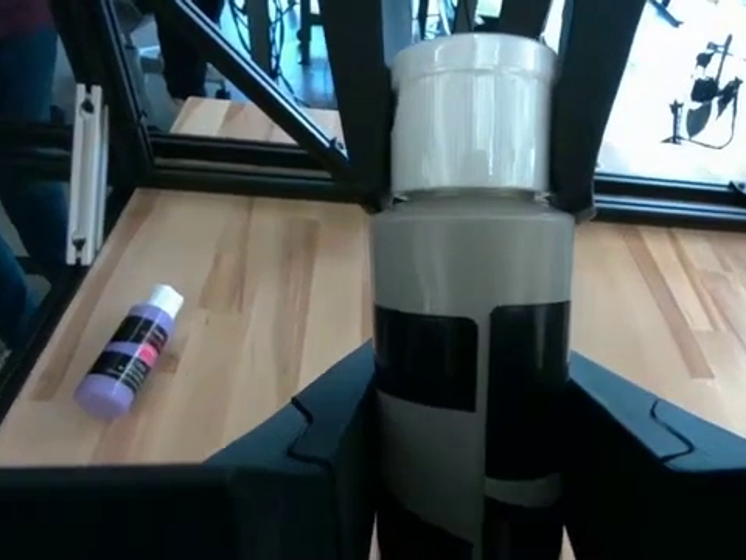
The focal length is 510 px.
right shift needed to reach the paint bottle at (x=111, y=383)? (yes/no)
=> No
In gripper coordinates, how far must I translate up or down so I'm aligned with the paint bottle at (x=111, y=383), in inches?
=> Down: 4.9 inches
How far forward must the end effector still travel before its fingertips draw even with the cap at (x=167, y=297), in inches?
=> Roughly 10.1 inches
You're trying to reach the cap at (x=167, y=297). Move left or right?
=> Left
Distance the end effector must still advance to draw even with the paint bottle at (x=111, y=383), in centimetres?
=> Roughly 18.4 centimetres
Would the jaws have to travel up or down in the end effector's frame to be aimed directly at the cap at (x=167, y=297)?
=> Down
